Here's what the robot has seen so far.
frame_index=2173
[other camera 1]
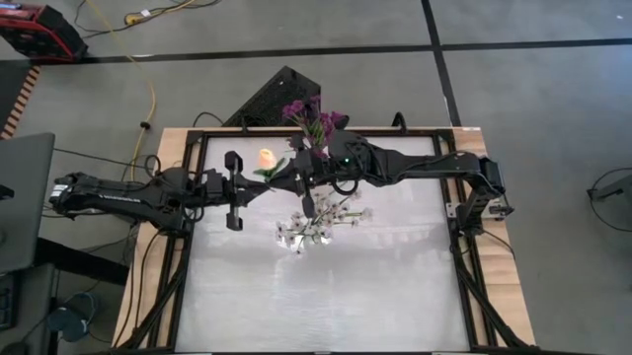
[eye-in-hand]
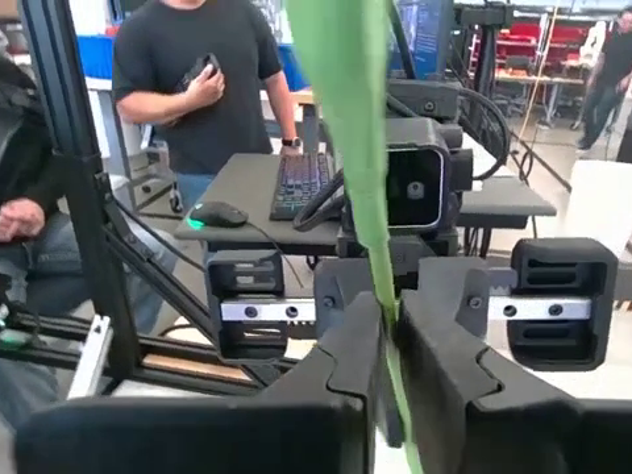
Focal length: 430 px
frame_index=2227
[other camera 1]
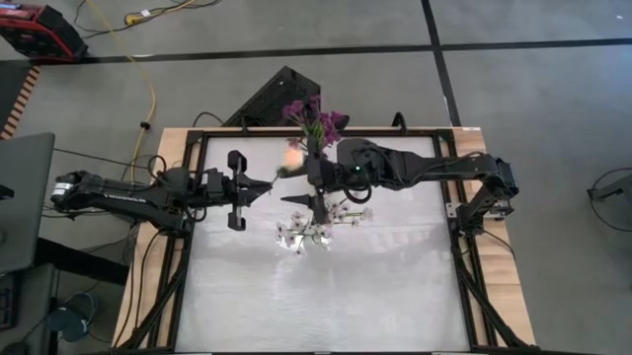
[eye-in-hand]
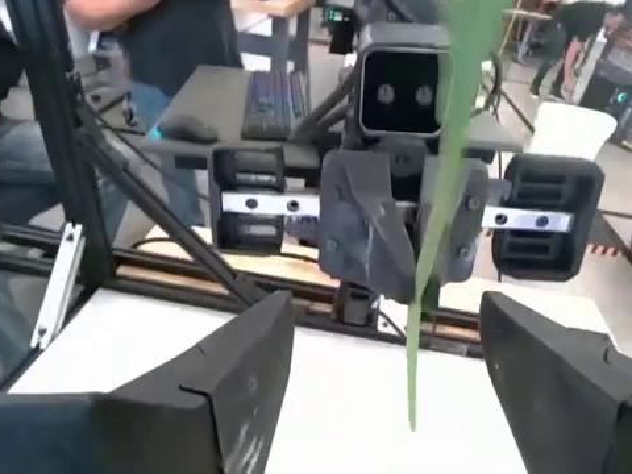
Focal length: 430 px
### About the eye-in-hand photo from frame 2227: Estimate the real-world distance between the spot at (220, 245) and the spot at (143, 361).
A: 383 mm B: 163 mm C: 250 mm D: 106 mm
A

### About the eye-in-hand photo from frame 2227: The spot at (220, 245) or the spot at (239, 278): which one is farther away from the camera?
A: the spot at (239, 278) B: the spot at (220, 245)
A

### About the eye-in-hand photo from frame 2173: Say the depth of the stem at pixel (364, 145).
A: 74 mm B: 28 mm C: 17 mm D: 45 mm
A

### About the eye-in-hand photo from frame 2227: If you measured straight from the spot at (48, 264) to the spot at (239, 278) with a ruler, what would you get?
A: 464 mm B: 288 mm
B

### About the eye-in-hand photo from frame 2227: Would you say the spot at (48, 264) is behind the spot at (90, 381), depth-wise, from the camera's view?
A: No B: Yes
B

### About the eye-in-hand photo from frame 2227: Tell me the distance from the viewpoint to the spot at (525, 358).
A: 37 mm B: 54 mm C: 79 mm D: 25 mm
C

